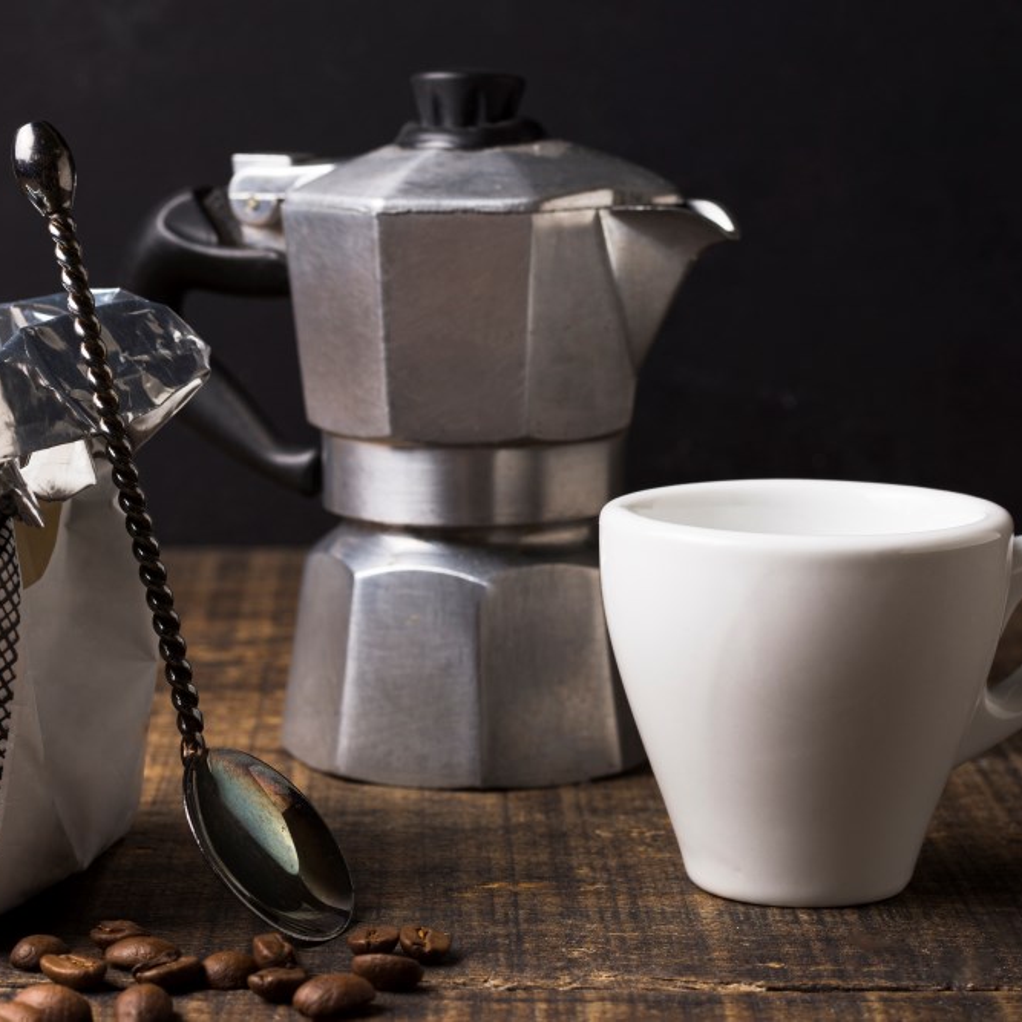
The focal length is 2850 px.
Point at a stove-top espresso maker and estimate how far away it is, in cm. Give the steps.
Position in the image: (445, 422)
Edges: (432, 72), (469, 783)
Size in pixels = √((469 − 432)² + (783 − 72)²) = 712 px
Physical size ≈ 13.6 cm
Distance from the camera = focal length × physical size ÷ size in pixels = 2850 × 13.6 ÷ 712 = 54.4 cm
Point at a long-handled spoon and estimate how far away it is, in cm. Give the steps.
Position in the image: (216, 783)
Edges: (20, 134), (296, 936)
Size in pixels = √((296 − 20)² + (936 − 134)²) = 848 px
Physical size ≈ 14.1 cm
Distance from the camera = focal length × physical size ÷ size in pixels = 2850 × 14.1 ÷ 848 = 47.4 cm
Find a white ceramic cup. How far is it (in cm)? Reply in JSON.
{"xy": [826, 668], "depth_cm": 44.8}
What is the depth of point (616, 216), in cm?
52.8
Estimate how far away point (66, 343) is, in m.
0.46
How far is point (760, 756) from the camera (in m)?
0.46
